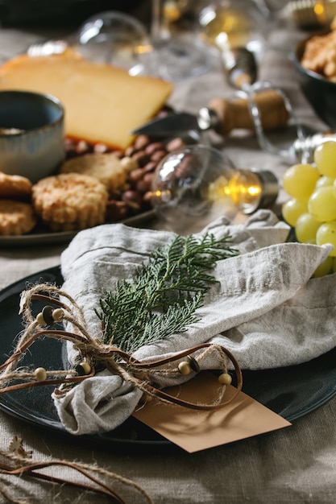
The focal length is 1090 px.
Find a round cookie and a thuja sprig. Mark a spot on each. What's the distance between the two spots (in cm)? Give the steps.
Round cookie: at (70, 201), depth ~ 76.1 cm
Thuja sprig: at (163, 291), depth ~ 62.5 cm
Difference in the image plane ~ 8.7 cm
Depth difference = 76.1 - 62.5 = 13.6 cm
Distance = sqrt(difference in the image plane**2 + depth difference**2) = sqrt(8.7**2 + 13.6**2) = 16.1 cm
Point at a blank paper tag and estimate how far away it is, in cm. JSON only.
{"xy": [204, 421], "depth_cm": 56.8}
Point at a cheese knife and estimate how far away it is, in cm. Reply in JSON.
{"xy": [221, 117], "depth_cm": 91.3}
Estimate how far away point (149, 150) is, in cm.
85.0
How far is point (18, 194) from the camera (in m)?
0.778
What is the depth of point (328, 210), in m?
0.671
